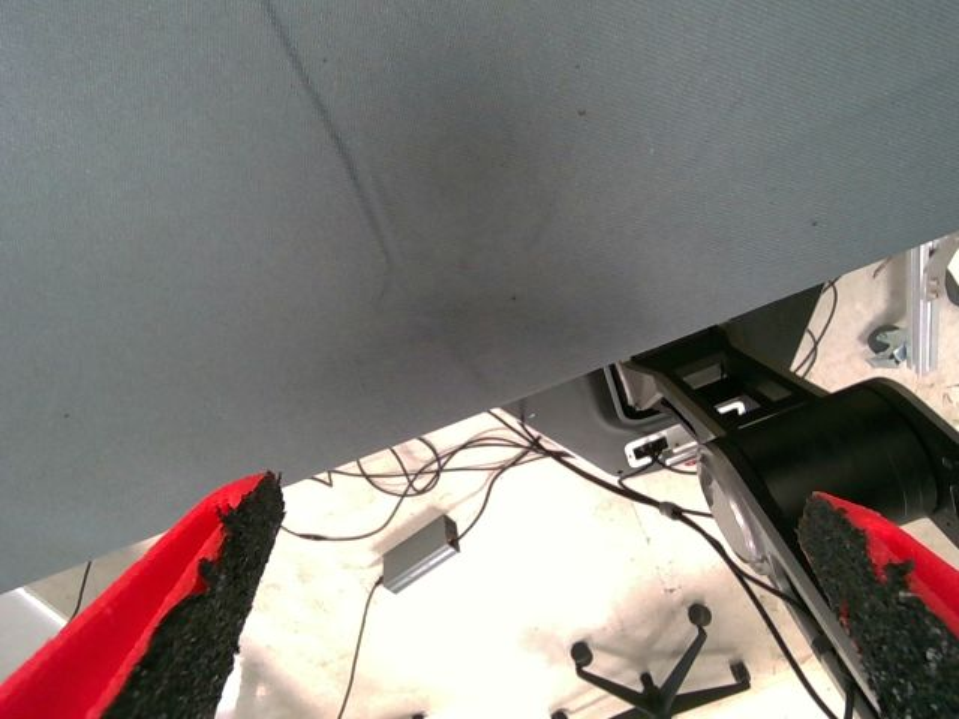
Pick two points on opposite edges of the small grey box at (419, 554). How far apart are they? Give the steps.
Actual size ≈ 9.7 cm
Opposite edges: (408, 537), (430, 570)
Size in the image = √((430 − 408)² + (570 − 537)²) = 40 px
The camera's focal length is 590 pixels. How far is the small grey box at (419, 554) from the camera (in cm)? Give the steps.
Depth = focal length × actual size ÷ size in the image = 590 × 9.7 ÷ 40 = 143.1 cm
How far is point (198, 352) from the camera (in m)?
0.194
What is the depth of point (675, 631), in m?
1.854
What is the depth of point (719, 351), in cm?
79.0
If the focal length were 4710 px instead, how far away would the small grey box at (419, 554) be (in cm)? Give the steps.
Depth = focal length × actual size ÷ size in the image = 4710 × 9.7 ÷ 40 = 1142.2 cm
